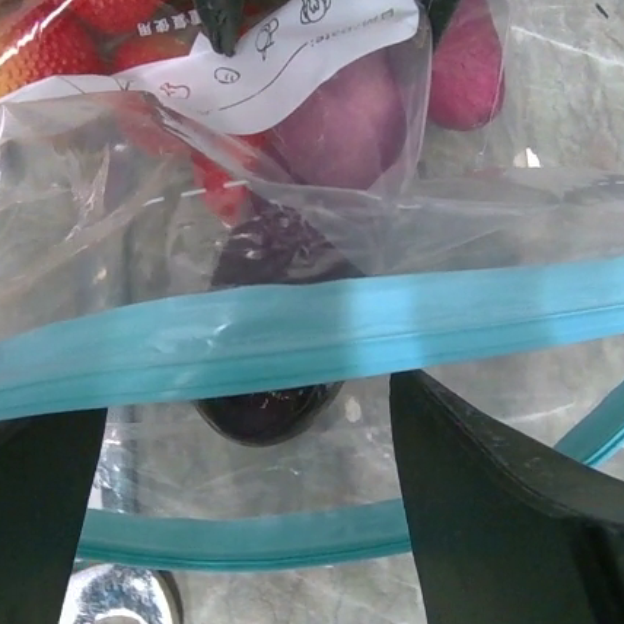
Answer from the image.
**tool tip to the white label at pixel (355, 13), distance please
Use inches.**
3.5

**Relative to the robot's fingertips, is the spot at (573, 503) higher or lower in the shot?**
lower

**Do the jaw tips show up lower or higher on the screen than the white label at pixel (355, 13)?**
lower

